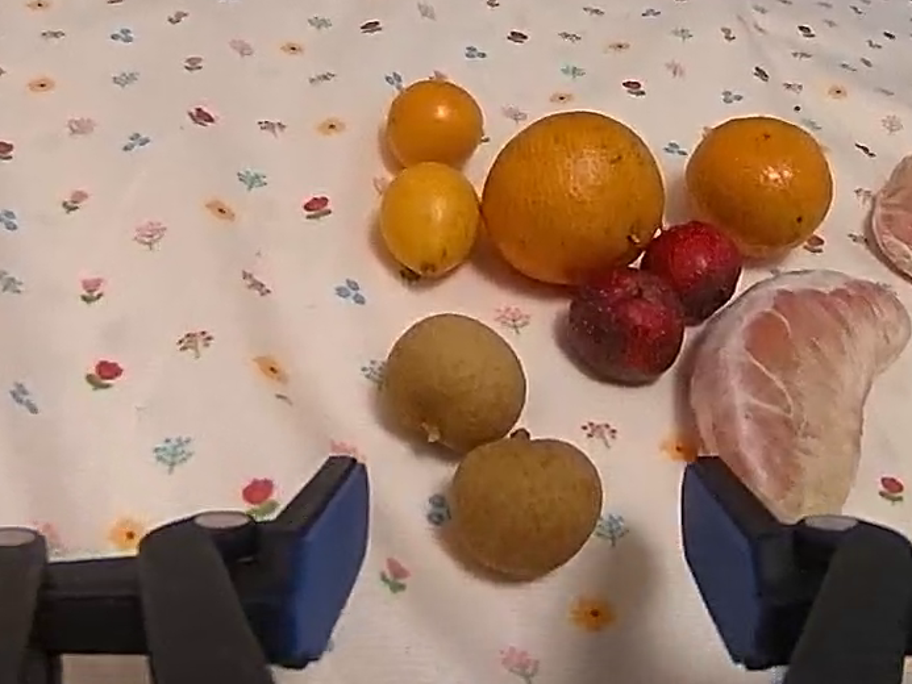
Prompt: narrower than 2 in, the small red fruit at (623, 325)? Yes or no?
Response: yes

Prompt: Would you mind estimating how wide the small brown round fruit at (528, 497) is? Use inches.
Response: 1.0 in

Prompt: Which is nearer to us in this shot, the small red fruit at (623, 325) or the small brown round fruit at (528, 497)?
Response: the small brown round fruit

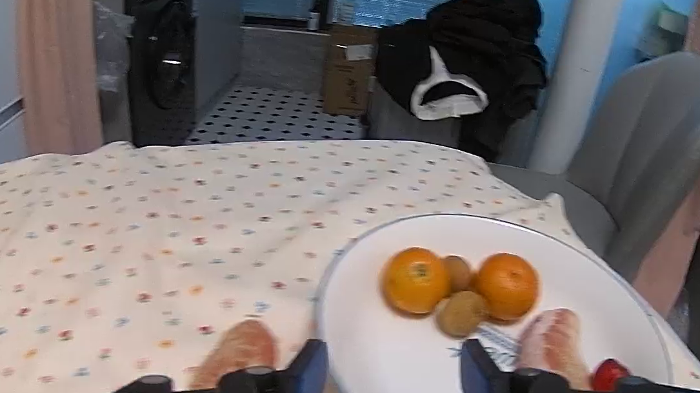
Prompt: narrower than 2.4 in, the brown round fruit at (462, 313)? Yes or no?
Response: yes

